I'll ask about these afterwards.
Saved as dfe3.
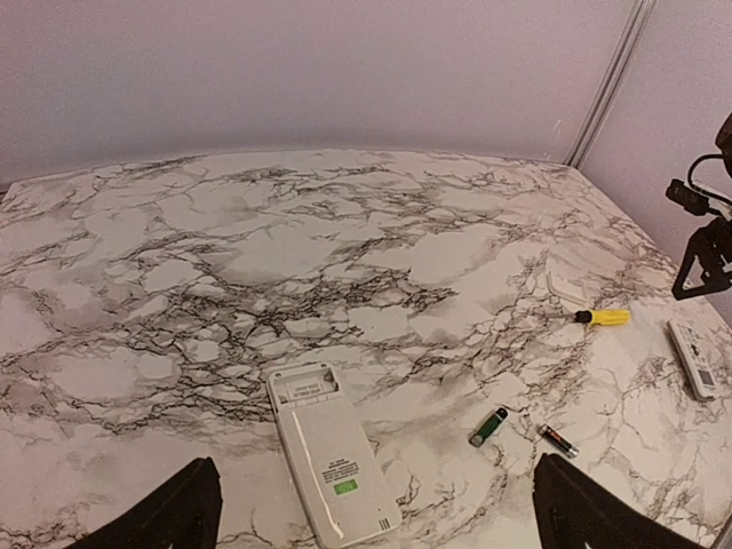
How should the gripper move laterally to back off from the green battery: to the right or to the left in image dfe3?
left

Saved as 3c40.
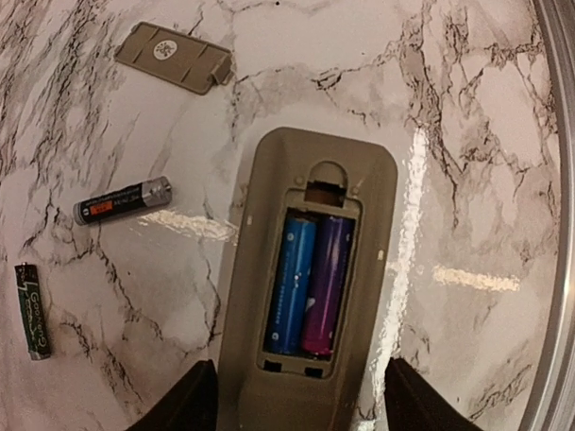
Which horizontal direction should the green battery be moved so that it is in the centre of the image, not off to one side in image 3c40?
right

